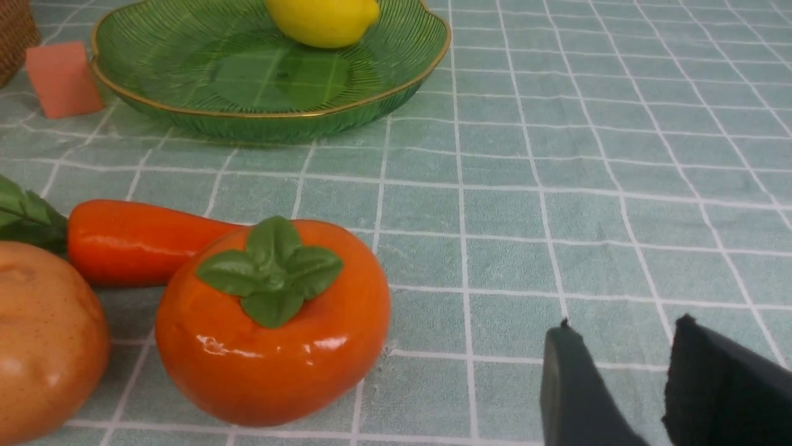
(1) hey, quick one: if someone slid the yellow lemon over to the persimmon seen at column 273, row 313, would it be getting closer to the camera or farther from it?
Solution: closer
(2) if the fingers only open to 20 centimeters, is the persimmon narrow enough for them? True or false?
Solution: true
(3) Versus the persimmon, is the basket seen at column 20, row 36 closer or farther in camera depth?
Solution: farther
